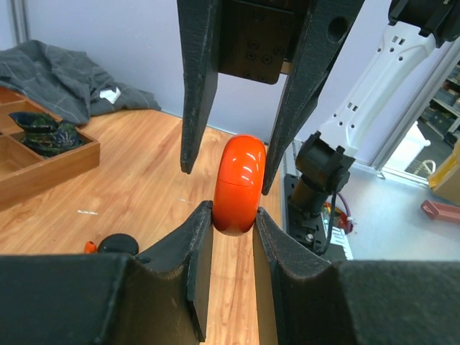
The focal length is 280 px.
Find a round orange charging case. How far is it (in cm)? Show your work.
Location: (241, 184)
Edge pixels: (231, 235), (246, 135)
Apparent size = √((246 − 231)² + (235 − 135)²) = 101 px
Real size ≈ 4.5 cm
Distance from the camera = focal length × real size / apparent size = 280 × 4.5 / 101 = 12.5 cm
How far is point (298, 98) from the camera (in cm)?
12.7
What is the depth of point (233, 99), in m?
0.765
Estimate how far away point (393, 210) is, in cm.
64.6
